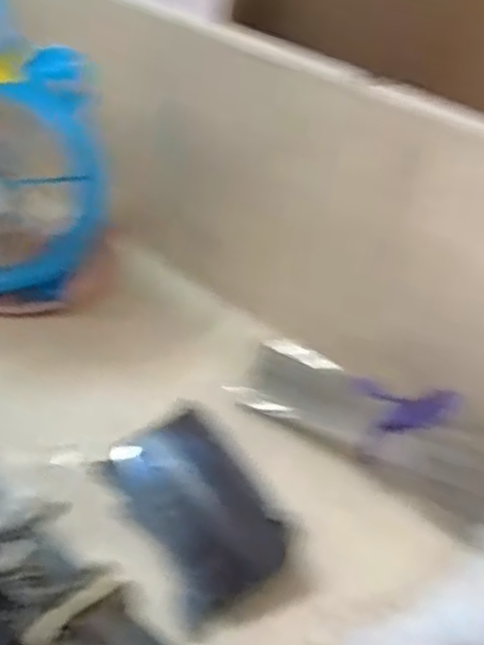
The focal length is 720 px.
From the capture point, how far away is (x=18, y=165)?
0.661 meters

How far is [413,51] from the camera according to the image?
1226mm

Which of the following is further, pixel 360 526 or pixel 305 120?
pixel 305 120

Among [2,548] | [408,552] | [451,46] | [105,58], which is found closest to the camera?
[2,548]

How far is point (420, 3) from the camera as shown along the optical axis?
118.4cm

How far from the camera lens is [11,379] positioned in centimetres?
62.7

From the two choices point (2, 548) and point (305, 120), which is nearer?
point (2, 548)

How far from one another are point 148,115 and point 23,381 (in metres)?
0.269

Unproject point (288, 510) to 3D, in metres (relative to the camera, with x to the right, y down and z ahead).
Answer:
(0.037, 0.153, 0.580)

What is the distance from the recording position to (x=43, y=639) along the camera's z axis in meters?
0.339

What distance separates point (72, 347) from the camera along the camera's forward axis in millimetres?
682

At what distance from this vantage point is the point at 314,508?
1.903ft

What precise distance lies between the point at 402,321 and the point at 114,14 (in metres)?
0.357

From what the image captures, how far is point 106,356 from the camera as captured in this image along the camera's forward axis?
675 millimetres

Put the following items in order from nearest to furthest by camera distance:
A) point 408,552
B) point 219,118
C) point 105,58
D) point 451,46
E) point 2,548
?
point 2,548 → point 408,552 → point 105,58 → point 219,118 → point 451,46

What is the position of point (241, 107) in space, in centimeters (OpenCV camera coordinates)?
(-0.2, -19.7, 66.5)

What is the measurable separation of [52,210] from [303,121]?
277 mm

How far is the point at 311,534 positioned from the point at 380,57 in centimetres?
93.1

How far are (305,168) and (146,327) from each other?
21.7 centimetres

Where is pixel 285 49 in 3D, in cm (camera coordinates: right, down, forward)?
(3.4, -21.5, 57.8)

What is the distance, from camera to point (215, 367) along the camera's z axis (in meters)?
0.675

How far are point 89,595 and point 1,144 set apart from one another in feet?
1.439
